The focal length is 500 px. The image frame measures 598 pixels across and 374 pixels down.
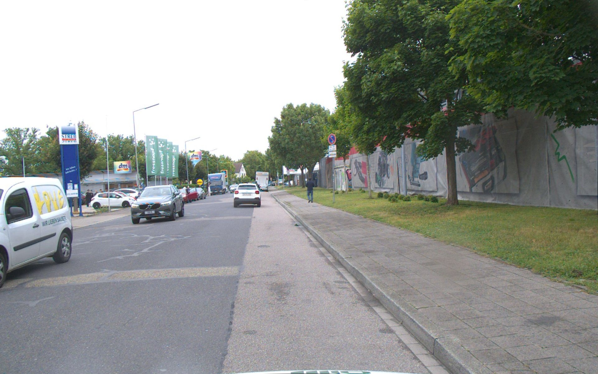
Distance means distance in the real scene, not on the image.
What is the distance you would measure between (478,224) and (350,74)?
25.6 feet

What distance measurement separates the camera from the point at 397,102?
18549mm

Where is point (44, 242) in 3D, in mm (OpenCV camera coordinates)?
(-5016, 1072, 9703)

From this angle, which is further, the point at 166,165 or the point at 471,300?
the point at 166,165

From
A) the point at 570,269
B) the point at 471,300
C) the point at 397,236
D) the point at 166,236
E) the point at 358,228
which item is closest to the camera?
the point at 471,300

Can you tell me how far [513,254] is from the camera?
7.88 meters

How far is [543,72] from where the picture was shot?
8511mm

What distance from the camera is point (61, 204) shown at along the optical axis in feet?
34.9

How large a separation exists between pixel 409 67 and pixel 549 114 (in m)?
6.98

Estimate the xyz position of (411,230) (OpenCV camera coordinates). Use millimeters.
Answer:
(2708, 1121, 12630)

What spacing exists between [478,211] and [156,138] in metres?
43.8

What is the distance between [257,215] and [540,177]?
12.9m

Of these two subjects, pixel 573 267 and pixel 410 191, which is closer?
pixel 573 267

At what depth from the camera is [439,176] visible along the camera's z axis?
986 inches

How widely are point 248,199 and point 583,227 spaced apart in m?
24.5

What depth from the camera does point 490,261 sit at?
7.90 m

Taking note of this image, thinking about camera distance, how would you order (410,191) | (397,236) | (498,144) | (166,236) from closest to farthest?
(397,236)
(166,236)
(498,144)
(410,191)

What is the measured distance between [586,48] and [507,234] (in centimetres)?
362

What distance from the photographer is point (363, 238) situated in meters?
12.0

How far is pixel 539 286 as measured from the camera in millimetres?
6050

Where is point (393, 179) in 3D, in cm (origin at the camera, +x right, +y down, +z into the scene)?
(600, -28, 3371)

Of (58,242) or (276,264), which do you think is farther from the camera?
(58,242)

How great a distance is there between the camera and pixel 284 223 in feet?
63.9
